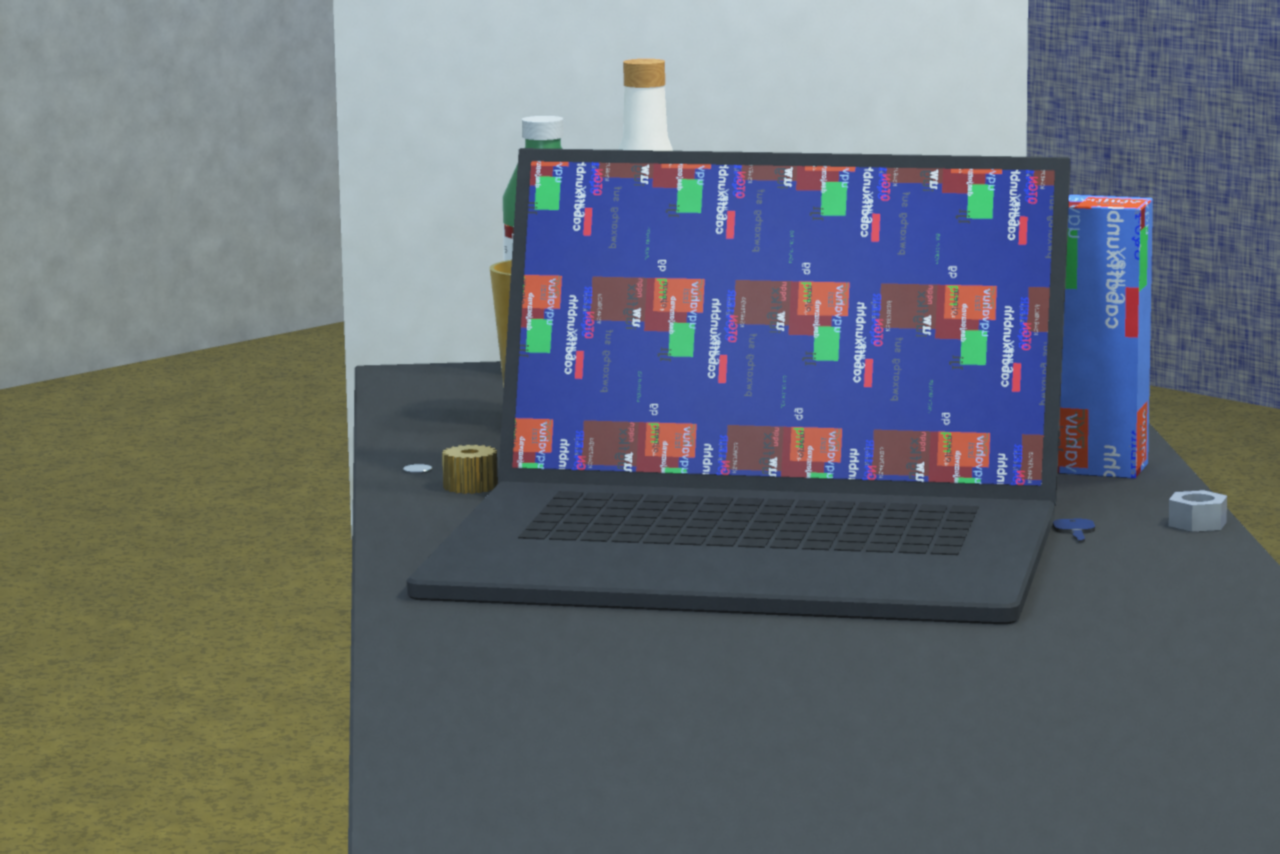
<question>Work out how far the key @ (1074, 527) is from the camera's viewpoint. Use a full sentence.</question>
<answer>The distance between the lens and the key @ (1074, 527) is 2.21m.</answer>
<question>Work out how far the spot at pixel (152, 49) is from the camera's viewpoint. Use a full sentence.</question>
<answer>The distance between the lens and the spot at pixel (152, 49) is 6.47m.</answer>
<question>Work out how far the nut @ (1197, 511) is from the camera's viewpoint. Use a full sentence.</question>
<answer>The distance between the lens and the nut @ (1197, 511) is 2.21m.</answer>
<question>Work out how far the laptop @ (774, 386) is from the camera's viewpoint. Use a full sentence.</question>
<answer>The distance between the lens and the laptop @ (774, 386) is 2.28m.</answer>
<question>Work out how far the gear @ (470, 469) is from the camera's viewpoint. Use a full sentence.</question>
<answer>The distance between the lens and the gear @ (470, 469) is 2.32m.</answer>
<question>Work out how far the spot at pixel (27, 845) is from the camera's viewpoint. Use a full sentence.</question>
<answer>The distance between the lens and the spot at pixel (27, 845) is 4.07m.</answer>
